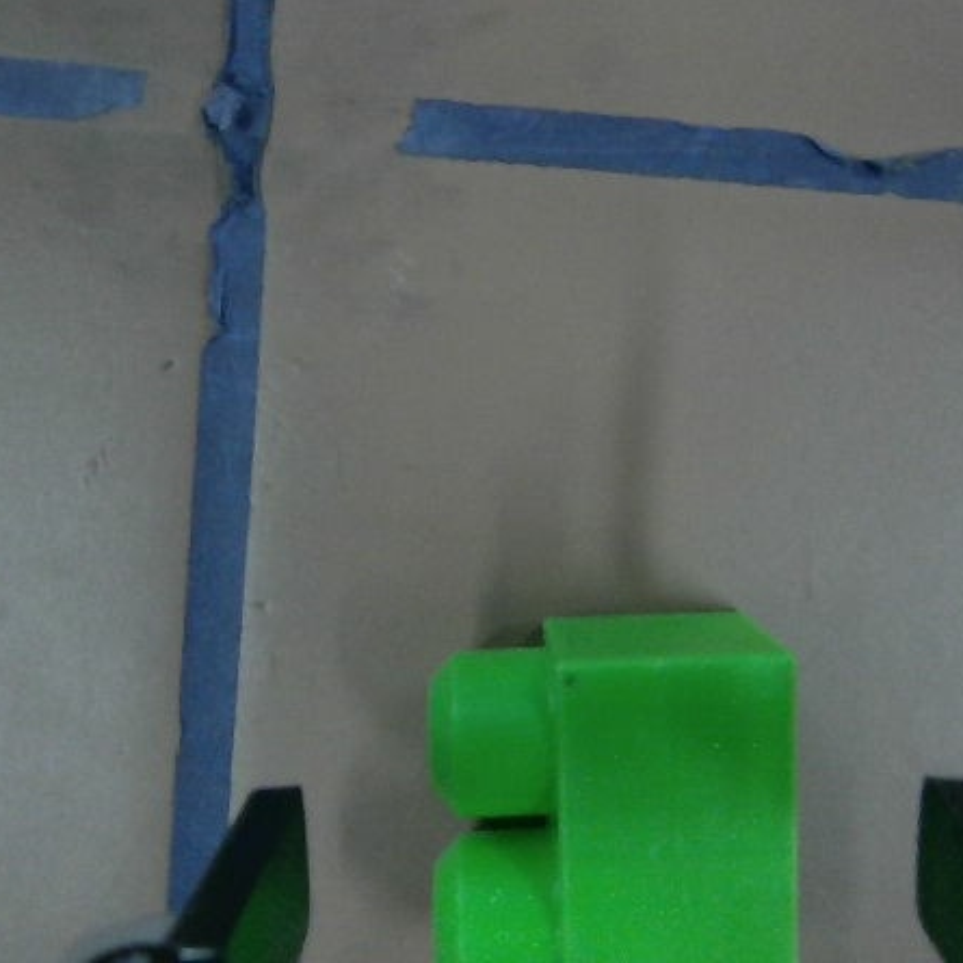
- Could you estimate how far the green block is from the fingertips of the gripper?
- Distance is 0.015m.
